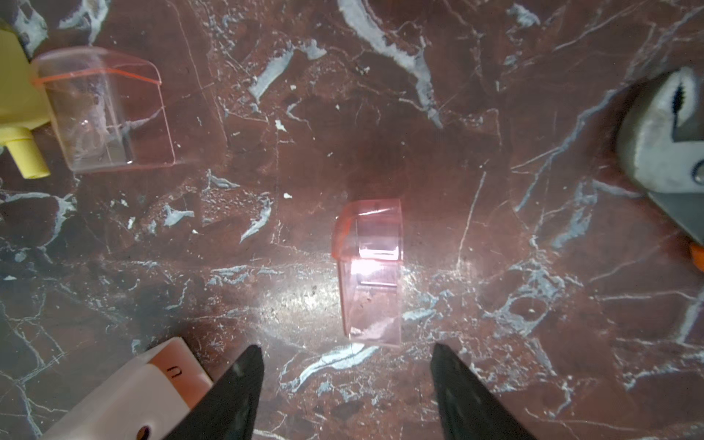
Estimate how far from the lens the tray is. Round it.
approximately 17 cm
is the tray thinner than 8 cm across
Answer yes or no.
yes
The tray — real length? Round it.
approximately 10 cm
